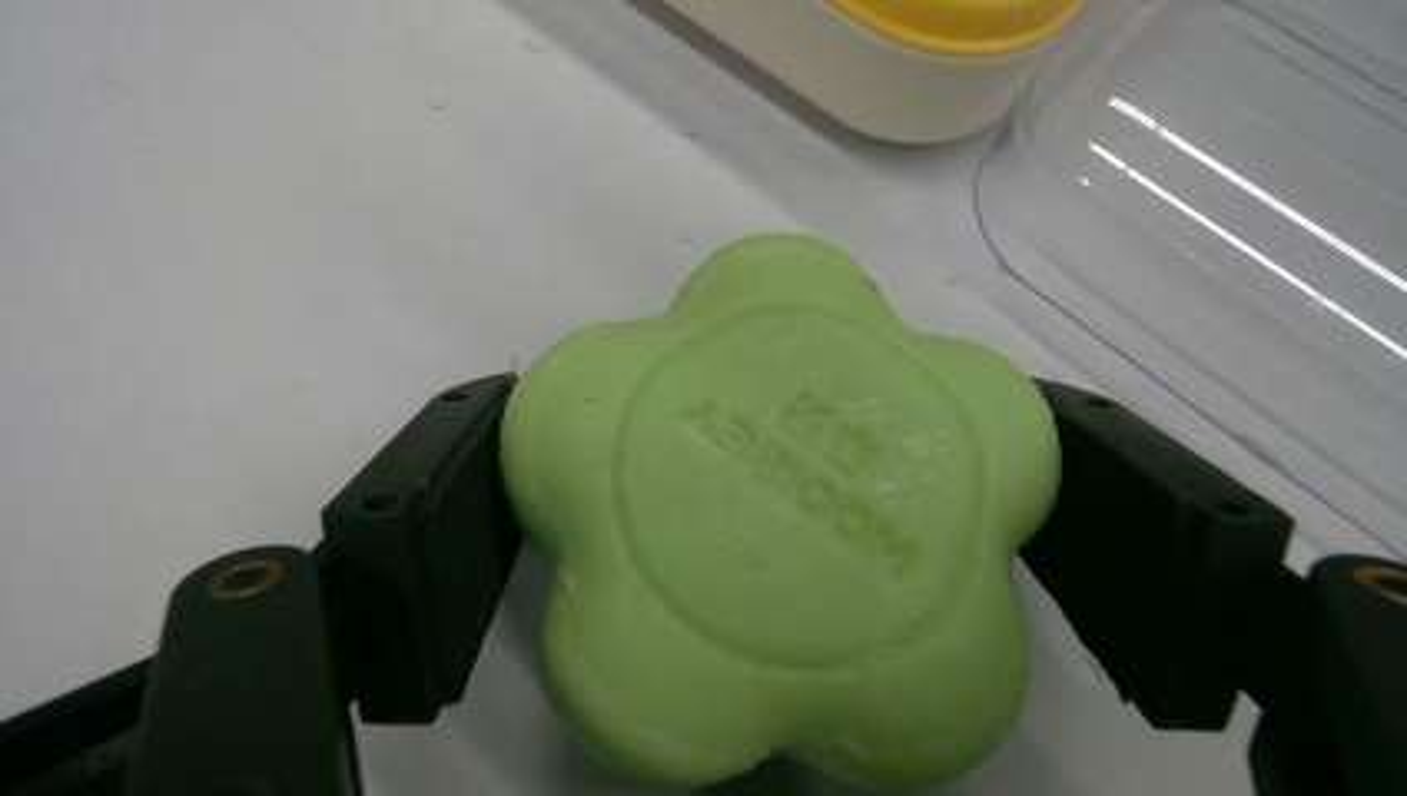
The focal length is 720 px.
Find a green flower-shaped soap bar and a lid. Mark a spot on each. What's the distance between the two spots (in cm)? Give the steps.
Green flower-shaped soap bar: pixel (784, 456), depth ≈ 6.5 cm
Lid: pixel (1192, 174), depth ≈ 13.6 cm
Difference across the image ≈ 9.9 cm
Depth difference = 13.6 - 6.5 = 7.1 cm
Distance = sqrt(difference across the image^2 + depth difference^2) = sqrt(9.9^2 + 7.1^2) = 12.2 cm
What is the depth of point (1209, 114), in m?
0.14
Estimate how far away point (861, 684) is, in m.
0.06
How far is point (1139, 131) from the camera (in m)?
0.14
